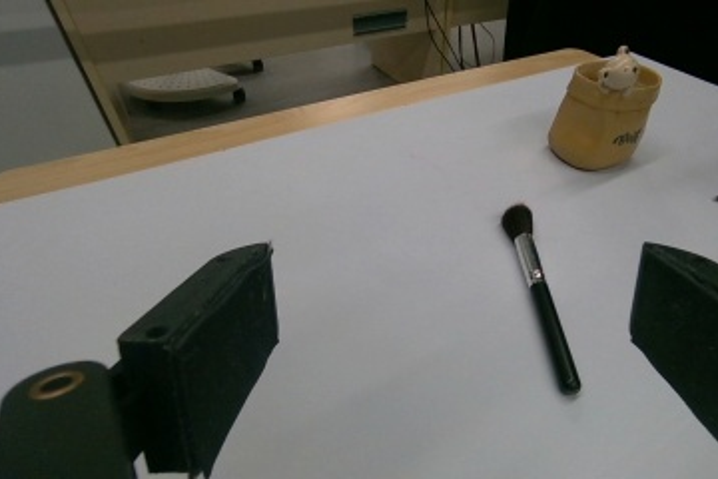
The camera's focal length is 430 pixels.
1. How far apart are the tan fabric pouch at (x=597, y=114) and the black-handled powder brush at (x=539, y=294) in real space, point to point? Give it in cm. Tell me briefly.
Around 18.6 centimetres, point to point.
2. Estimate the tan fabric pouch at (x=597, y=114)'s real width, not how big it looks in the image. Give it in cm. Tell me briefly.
I'd estimate 7.8 centimetres.
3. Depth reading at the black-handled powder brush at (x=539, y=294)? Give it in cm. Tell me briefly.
Around 27.5 centimetres.
